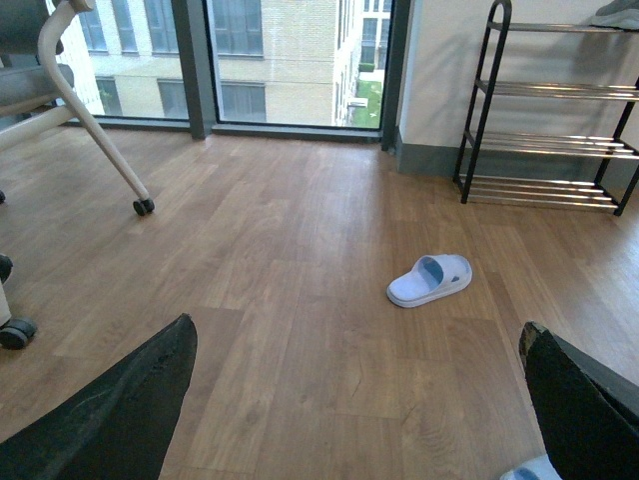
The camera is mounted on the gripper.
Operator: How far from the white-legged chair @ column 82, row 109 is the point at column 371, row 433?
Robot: 1010 millimeters.
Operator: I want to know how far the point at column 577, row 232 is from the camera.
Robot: 1131 millimeters.
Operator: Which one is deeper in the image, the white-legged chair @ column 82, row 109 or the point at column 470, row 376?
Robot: The white-legged chair @ column 82, row 109.
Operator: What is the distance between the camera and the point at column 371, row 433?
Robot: 610 millimeters.
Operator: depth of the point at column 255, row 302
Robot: 861 millimeters.
